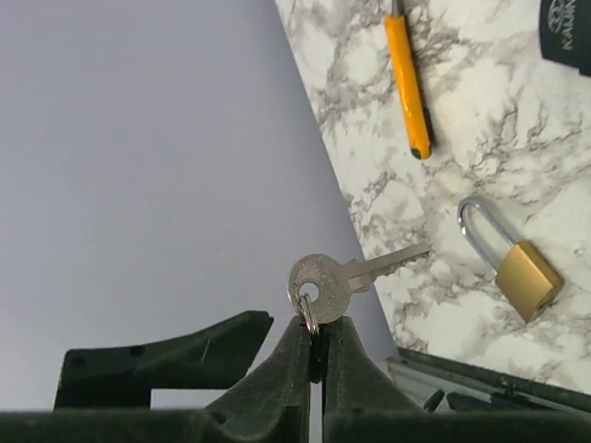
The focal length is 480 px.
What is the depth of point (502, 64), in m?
0.333
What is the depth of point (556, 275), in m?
0.355
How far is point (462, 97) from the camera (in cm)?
38.4
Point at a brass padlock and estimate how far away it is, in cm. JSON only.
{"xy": [526, 278], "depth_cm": 36.4}
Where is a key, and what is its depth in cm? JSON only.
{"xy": [338, 281], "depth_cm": 13.3}
